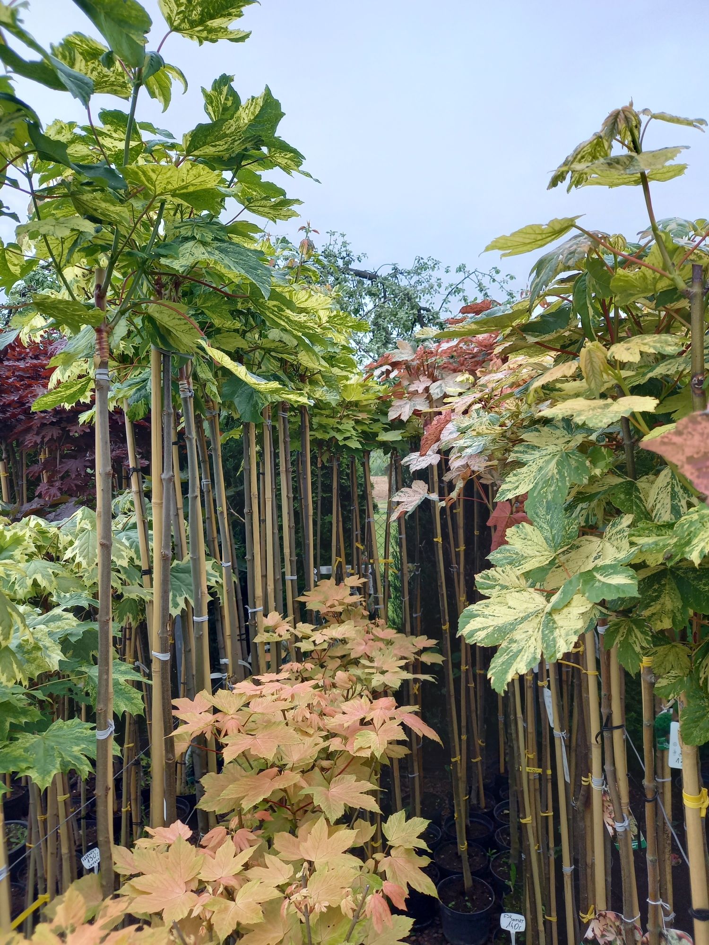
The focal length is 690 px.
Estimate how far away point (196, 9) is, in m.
1.674
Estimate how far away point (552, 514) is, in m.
1.568
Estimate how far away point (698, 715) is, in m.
1.544
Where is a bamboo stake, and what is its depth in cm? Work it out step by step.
Position in the image: (103, 604)
Edges: (98, 268), (108, 892)
Apparent span = sqrt((108 - 98)**2 + (892 - 268)**2) = 624 px
Actual span ~ 160.0 cm
Depth = focal length * actual span / apparent span = 690 * 160.0 / 624 = 176.9 cm
